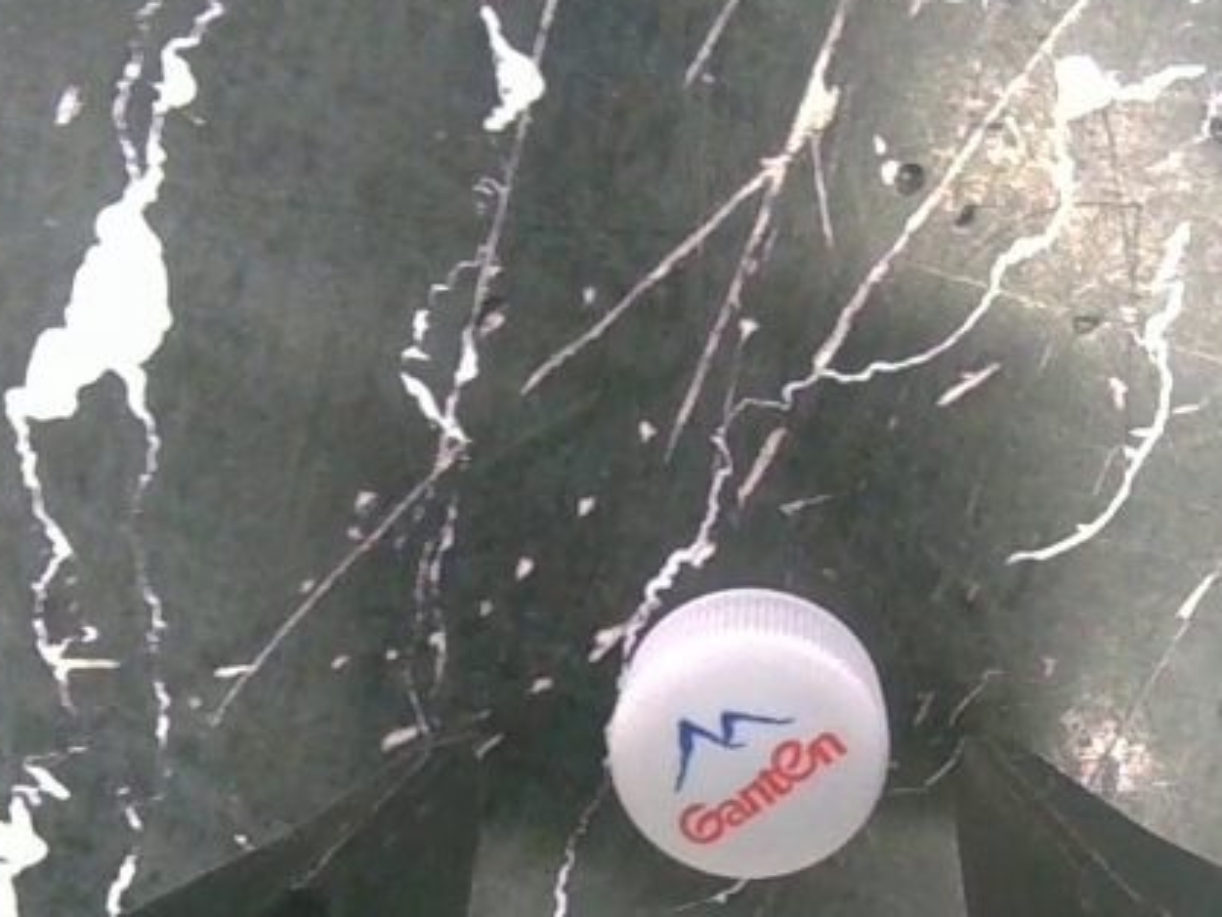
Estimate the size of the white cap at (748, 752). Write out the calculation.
Real span ~ 3.3 cm
Edge pixels: (748, 590), (748, 877)
Span in pixels = 877 - 590 = 287 px
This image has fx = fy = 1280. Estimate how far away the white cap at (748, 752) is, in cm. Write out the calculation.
Depth = focal length * real span / span in pixels = 1280 * 3.3 / 287 = 14.7 cm
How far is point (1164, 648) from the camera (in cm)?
14.9
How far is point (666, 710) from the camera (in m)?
0.140
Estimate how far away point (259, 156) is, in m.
0.133
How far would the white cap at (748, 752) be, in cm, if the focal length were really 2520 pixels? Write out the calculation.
Depth = focal length * real span / span in pixels = 2520 * 3.3 / 287 = 29.0 cm
